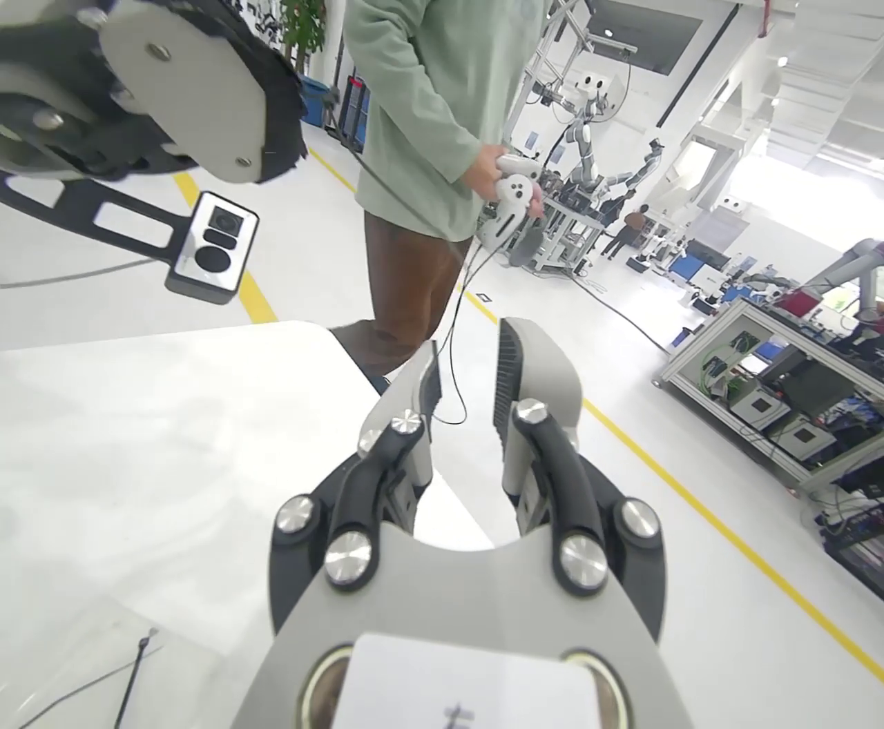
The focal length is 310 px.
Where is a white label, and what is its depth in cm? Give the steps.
Pixel: (400, 682)
Endpoints: (344, 681), (593, 681)
Span in the image = 593 - 344 = 249 px
Physical span: about 3.6 cm
Depth = focal length * physical span / span in the image = 310 * 3.6 / 249 = 4.5 cm
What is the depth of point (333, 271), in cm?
201.8
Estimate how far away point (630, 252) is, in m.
5.789
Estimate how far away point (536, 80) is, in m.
3.774
